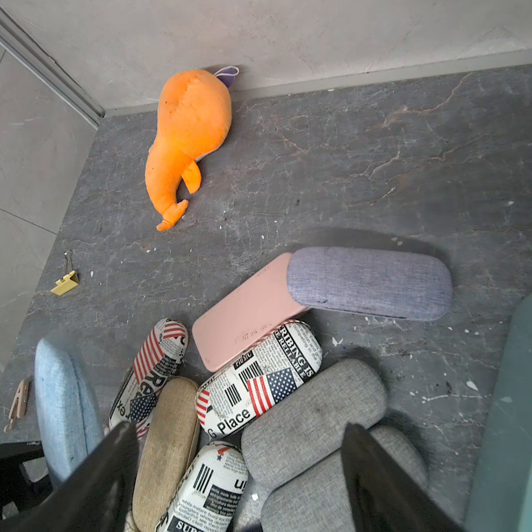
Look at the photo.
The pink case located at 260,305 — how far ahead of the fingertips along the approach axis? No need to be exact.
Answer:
23 cm.
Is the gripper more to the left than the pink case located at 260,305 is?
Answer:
Yes.
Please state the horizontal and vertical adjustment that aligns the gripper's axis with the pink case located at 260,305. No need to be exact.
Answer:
2 cm to the right, 11 cm down.
